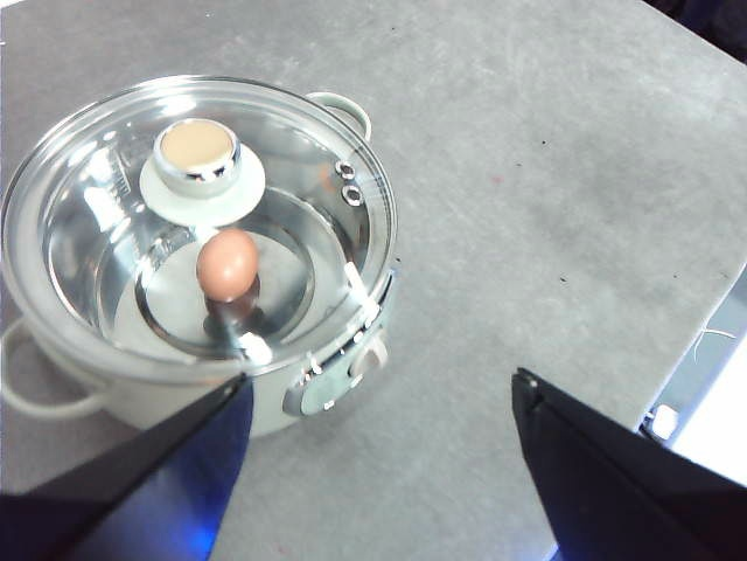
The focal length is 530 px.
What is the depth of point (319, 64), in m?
0.622
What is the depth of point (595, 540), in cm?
9.3
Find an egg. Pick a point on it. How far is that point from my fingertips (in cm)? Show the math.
Where the fingertips would meet: pixel (381, 388), depth ≈ 13.3 cm
Egg: pixel (229, 256), depth ≈ 37.2 cm
Forward = object depth - fingertip depth = 37.2 - 13.3 = 23.9 cm
Right of the fingertips ≈ -10.7 cm
Down from the fingertips ≈ -4.4 cm
Straight-line distance = sqrt(forward^2 + right^2 + down^2) = sqrt(23.9^2 + (-10.7)^2 + (-4.4)^2) = 26.6 cm
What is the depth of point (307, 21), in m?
0.659
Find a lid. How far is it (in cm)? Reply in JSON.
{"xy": [99, 256], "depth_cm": 38.2}
